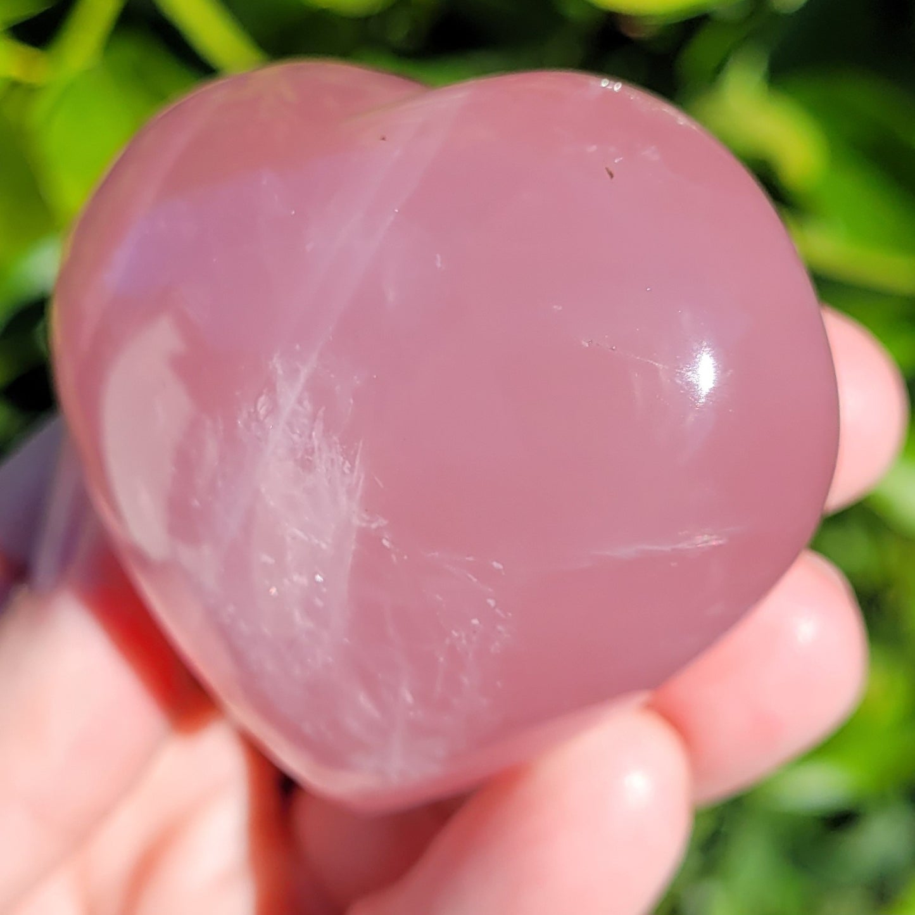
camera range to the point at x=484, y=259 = 98mm
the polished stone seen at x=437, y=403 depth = 98mm
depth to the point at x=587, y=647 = 101mm
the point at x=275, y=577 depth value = 102mm
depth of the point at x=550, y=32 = 121mm
